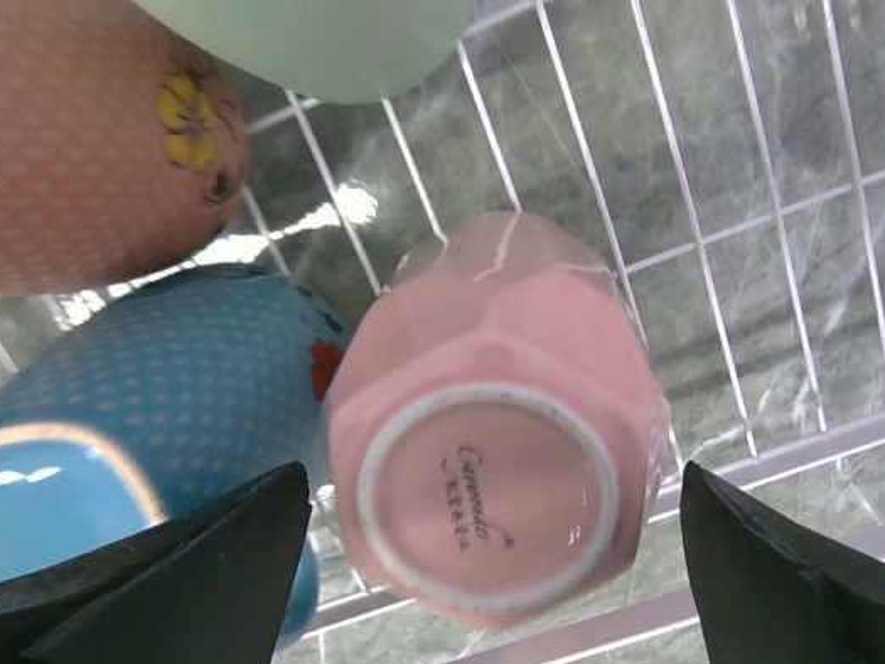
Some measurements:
Compute the distance from the fingertips to the mug seen at column 498, row 412. Report lengths in cm. Round it. Answer in JSON. -> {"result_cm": 4}
